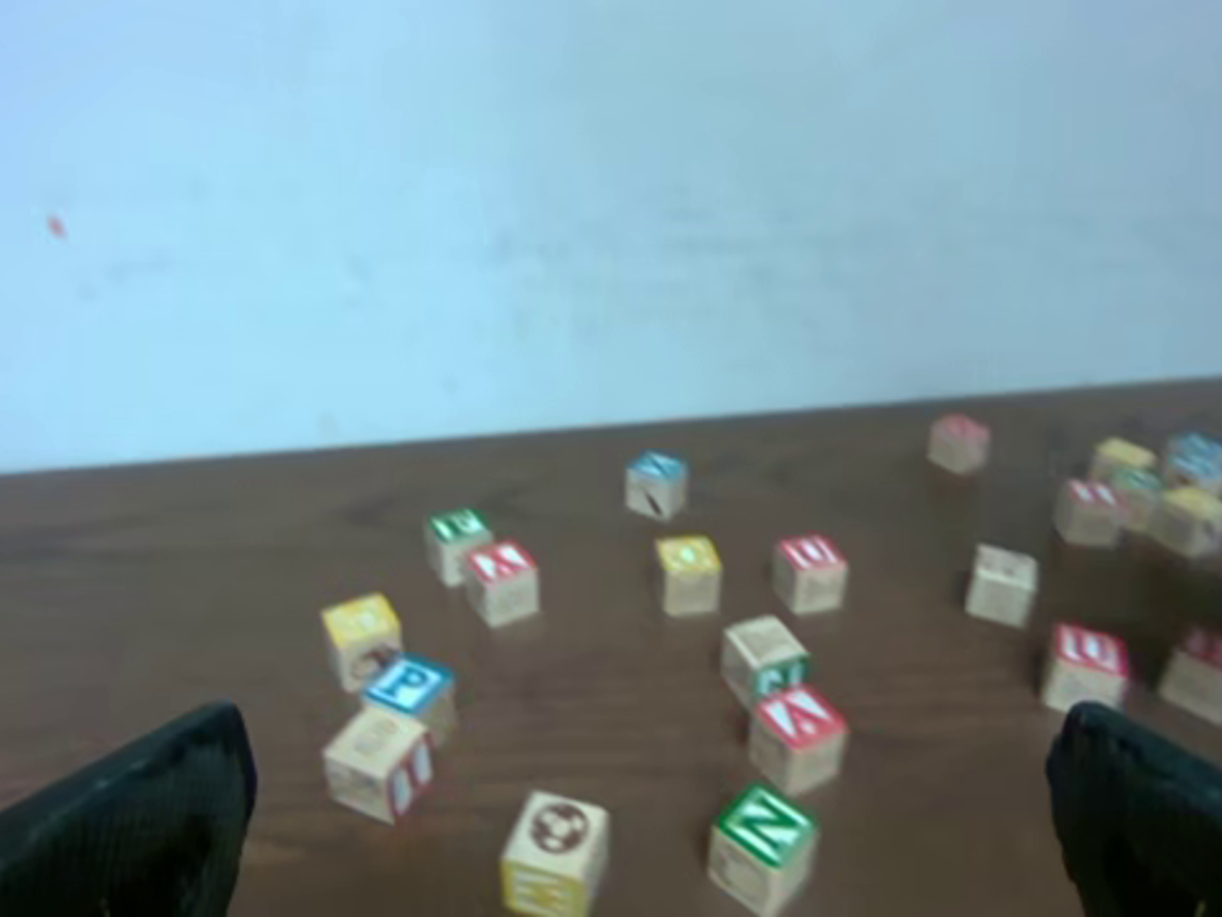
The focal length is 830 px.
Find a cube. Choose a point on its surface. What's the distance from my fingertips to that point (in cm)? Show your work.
Where the fingertips would meet: at (636, 752), depth ≈ 9.5 cm
Cube: at (556, 854), depth ≈ 29.0 cm
Ahead = object depth − fingertip depth = 29.0 − 9.5 = 19.5 cm
Right of the fingertips ≈ -3.0 cm
Down from the fingertips ≈ 10.5 cm
Total distance = √(ahead² + right² + down²) = √(19.5² + (-3.0)² + 10.5²) = 22.3 cm
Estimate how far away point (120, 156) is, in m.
0.496
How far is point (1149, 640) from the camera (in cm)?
44.9
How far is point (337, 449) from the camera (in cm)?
61.4
